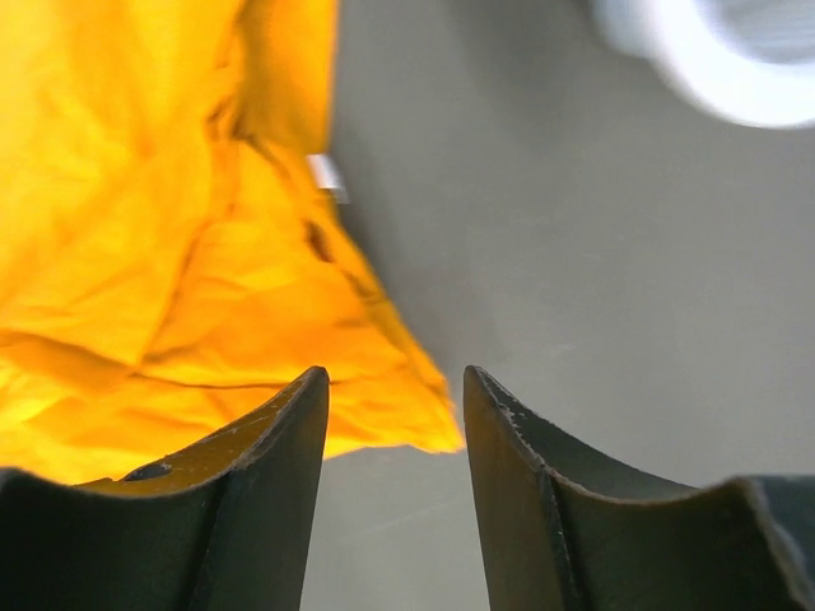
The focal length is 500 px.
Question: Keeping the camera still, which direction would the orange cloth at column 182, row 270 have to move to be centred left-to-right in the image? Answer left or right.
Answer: right

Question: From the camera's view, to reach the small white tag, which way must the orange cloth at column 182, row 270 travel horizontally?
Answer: right

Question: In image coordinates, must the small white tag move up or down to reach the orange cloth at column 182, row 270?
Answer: down

